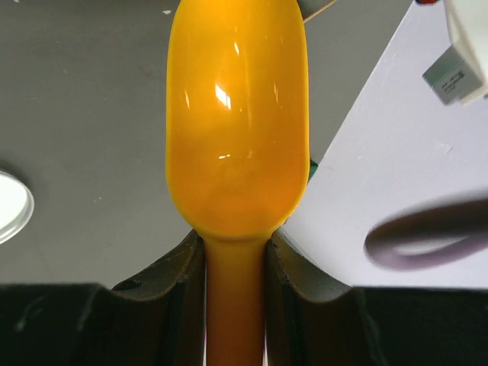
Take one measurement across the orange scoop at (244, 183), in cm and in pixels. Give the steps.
Physical size: about 5.2 cm
Edges: (168, 183), (306, 183)
Apparent size = 306 - 168 = 138 px
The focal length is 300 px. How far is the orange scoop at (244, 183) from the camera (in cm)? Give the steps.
Distance = focal length * physical size / apparent size = 300 * 5.2 / 138 = 11.3 cm
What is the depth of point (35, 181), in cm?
23.6
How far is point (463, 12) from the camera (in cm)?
12.2
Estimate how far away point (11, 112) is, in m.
0.191
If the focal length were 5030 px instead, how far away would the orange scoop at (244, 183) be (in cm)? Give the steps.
Distance = focal length * physical size / apparent size = 5030 * 5.2 / 138 = 189.5 cm
